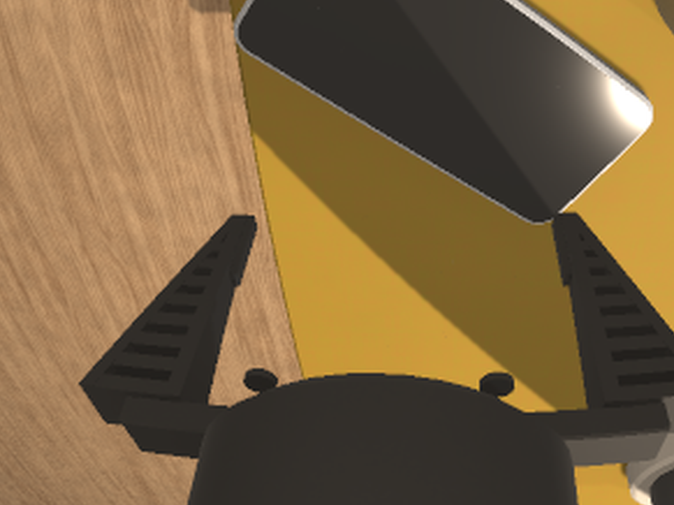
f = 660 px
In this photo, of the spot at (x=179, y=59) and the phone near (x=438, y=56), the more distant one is the spot at (x=179, y=59).
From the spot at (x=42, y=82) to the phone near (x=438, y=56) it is 103.4 centimetres.
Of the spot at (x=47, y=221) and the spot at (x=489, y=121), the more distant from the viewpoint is the spot at (x=47, y=221).
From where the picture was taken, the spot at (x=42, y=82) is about 106.5 centimetres away.
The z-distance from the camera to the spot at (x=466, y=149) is 24.6 centimetres.
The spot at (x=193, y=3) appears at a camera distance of 93.0 centimetres.
